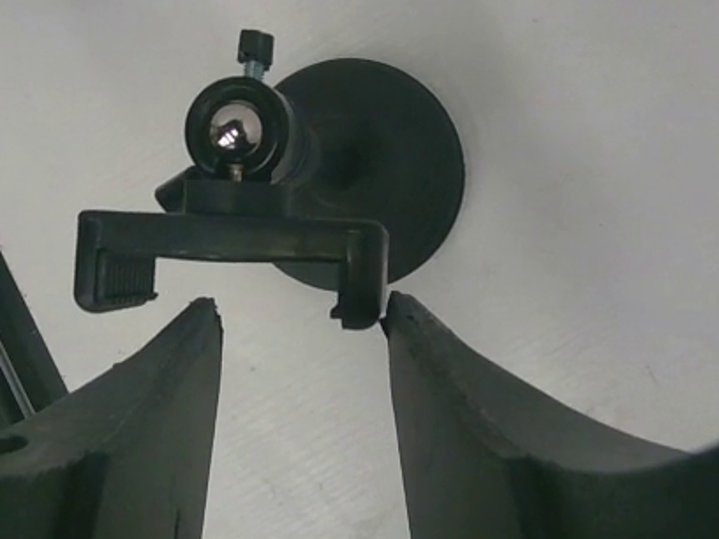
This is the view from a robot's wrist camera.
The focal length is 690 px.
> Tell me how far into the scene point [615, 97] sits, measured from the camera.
About 317mm.
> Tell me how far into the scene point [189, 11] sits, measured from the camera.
About 345mm.
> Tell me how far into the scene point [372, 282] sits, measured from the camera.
About 155mm.
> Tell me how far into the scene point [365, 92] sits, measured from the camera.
About 324mm.
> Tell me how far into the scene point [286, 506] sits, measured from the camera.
About 352mm.
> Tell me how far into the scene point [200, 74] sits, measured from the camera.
About 346mm.
